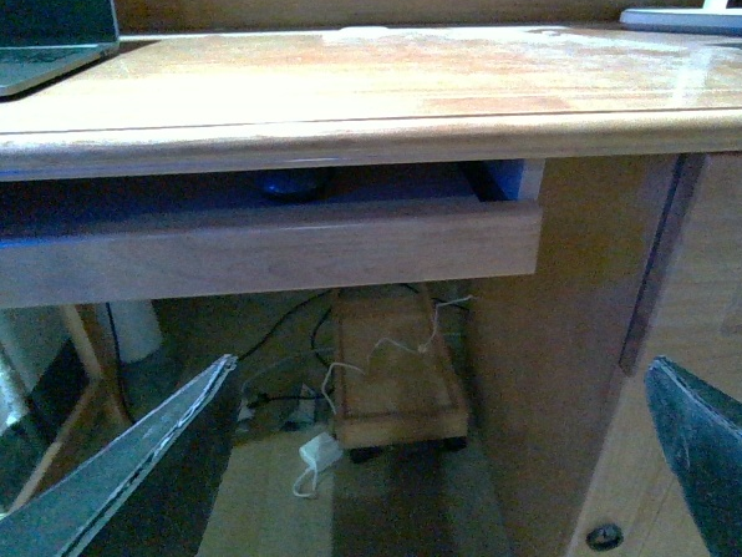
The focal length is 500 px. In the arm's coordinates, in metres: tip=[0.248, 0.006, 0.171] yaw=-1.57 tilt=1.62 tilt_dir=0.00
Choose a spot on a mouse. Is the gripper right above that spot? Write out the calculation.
Mouse: pixel (295, 183)
Where the gripper would land: (437, 385)
Gap right in the image ≈ -0.073 m
Gap up in the image ≈ 0.214 m
Image right, in the arm's axes = (cos(yaw), sin(yaw)) = (cos(-1.57), sin(-1.57)) = (0.001, -1.000)
Image up, in the arm's axes = (-sin(yaw), cos(yaw)) = (1.000, 0.001)
Move = gap right × image right + gap up × image up = -0.073 × (0.001, -1.000) + 0.214 × (1.000, 0.001) = (0.214, 0.073) m
New position = tip + move = (0.248, 0.006) + (0.214, 0.073) = (0.462, 0.079) m
Distance to move = √(0.214² + 0.073²) = 0.226 m
Lined up (within 0.02 m)? 0.226 ≥ 0.02, so no
